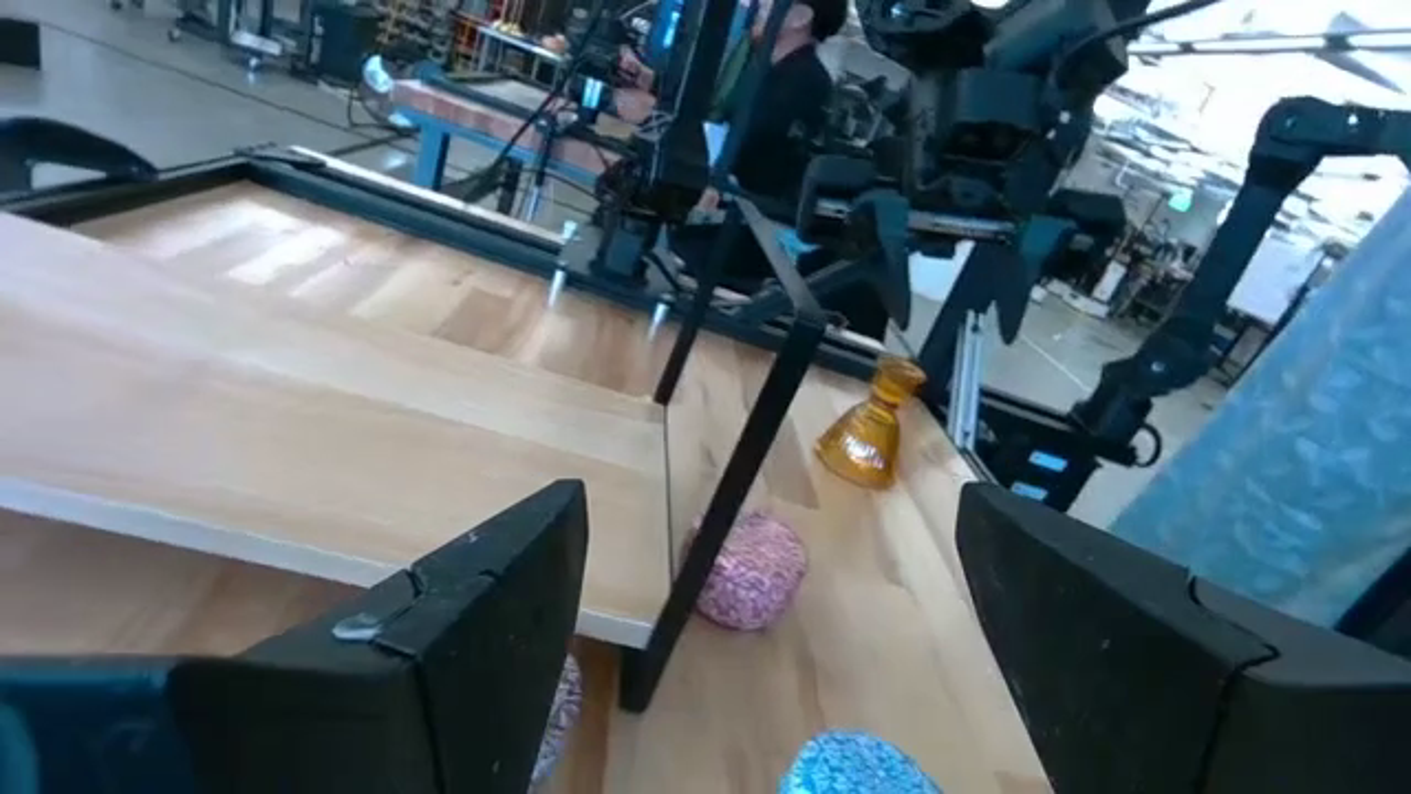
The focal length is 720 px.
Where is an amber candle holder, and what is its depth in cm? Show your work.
Position in the image: (860, 444)
Edges: (849, 480), (887, 357)
Size in pixels = √((887 - 849)² + (480 - 357)²) = 129 px
Physical size ≈ 10.1 cm
Distance from the camera = focal length · physical size / size in pixels = 720 · 10.1 / 129 = 56.4 cm
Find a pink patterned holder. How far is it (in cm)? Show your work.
Position in the image: (761, 563)
Edges: (729, 626), (783, 523)
Size in pixels = √((783 - 729)² + (626 - 523)²) = 116 px
Physical size ≈ 6.0 cm
Distance from the camera = focal length · physical size / size in pixels = 720 · 6.0 / 116 = 37.2 cm
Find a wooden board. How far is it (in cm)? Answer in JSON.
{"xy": [272, 433], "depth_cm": 28.7}
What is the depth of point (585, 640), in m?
0.314
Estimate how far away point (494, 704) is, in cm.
7.4
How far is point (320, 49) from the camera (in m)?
3.628
